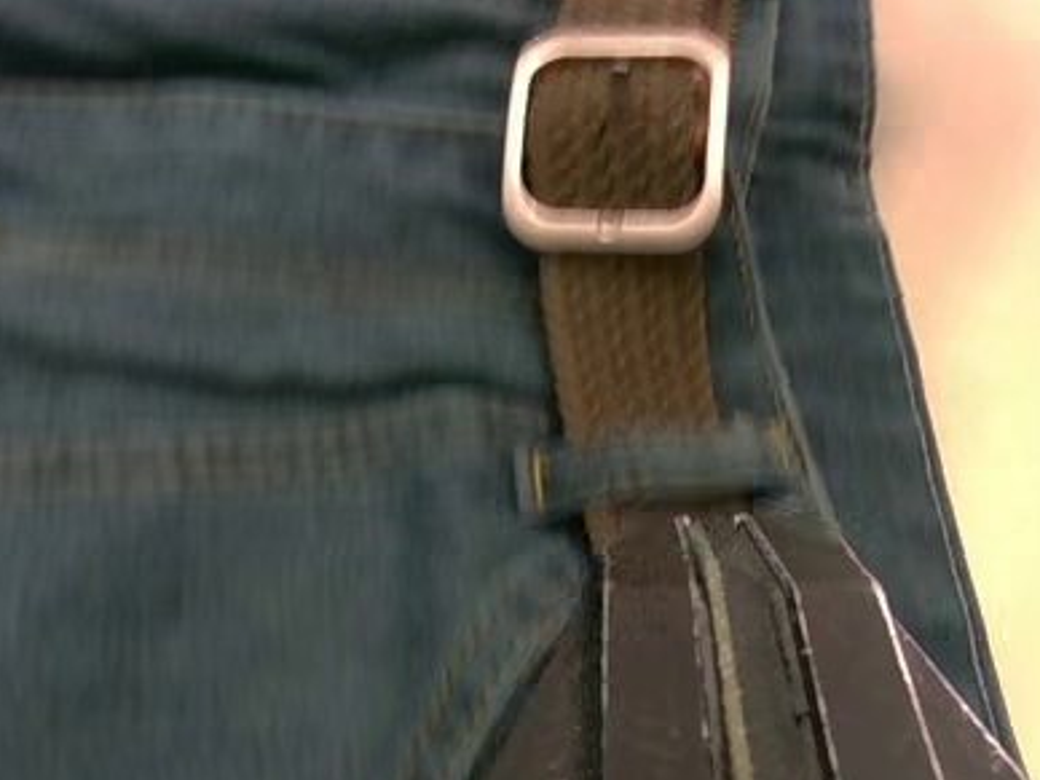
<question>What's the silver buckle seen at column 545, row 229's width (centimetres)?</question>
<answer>3.8 cm</answer>
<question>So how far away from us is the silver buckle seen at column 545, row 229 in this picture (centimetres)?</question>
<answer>17.8 cm</answer>
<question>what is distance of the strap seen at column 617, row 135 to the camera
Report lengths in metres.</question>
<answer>0.181 m</answer>
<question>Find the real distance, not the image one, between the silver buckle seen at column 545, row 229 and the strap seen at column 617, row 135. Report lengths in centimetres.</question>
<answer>2.1 cm</answer>
